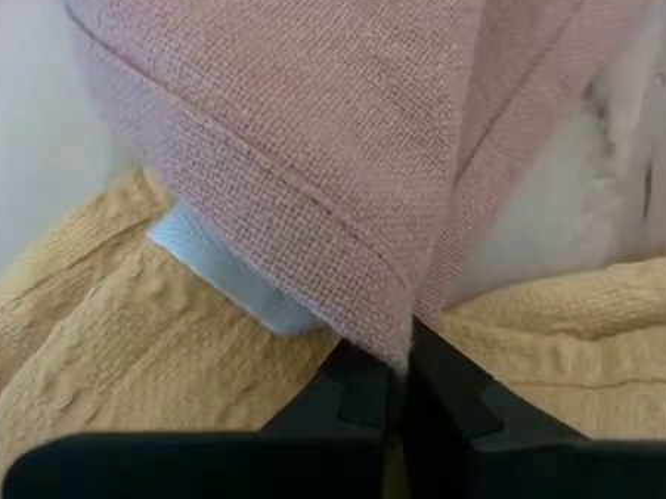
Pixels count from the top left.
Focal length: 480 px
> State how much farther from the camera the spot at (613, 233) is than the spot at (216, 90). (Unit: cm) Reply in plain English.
It's 3.4cm deeper.
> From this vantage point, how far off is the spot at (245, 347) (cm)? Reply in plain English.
The depth is 10.6cm.
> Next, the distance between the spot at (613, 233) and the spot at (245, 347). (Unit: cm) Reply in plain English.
Best guess: 9.6cm.
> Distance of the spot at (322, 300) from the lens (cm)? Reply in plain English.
The spot at (322, 300) sits about 8.9cm away.
